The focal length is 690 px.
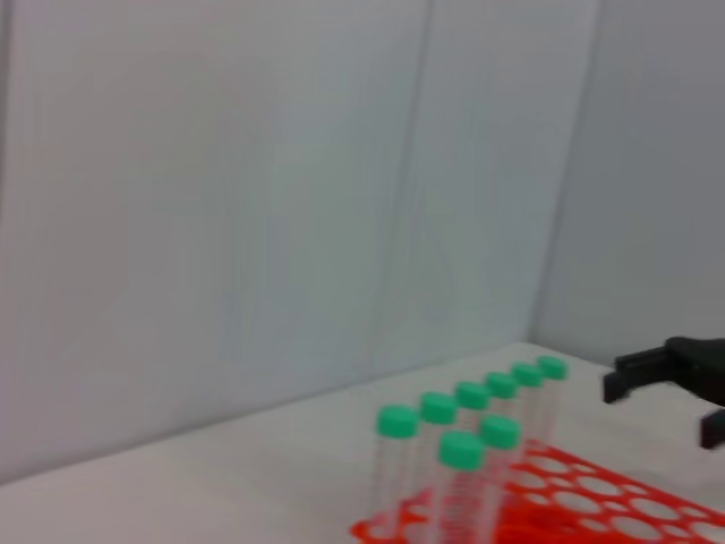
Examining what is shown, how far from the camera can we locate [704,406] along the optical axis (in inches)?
32.97

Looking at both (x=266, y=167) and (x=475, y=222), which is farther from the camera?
(x=475, y=222)

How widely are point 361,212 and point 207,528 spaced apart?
32.7 cm

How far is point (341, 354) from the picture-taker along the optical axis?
689mm

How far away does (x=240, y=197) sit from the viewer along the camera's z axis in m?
0.538

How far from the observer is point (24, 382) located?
1.461 ft

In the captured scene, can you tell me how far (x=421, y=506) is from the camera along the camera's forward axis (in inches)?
14.72

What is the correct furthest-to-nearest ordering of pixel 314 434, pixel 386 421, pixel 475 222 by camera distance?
pixel 475 222
pixel 314 434
pixel 386 421

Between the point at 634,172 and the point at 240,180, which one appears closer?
the point at 240,180

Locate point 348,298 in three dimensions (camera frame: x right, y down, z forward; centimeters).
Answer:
(-0.6, 2.3, 67.3)

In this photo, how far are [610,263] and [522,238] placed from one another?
13.0cm

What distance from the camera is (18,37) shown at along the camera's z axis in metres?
0.390

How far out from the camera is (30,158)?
1.350 ft

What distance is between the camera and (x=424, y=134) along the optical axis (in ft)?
2.276

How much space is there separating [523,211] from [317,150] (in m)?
0.401

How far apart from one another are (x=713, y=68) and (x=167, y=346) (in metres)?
0.736

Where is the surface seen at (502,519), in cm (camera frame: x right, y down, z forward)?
(8.3, 13.8, 39.1)

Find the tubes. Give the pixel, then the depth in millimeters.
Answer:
(461, 452), 316 millimeters
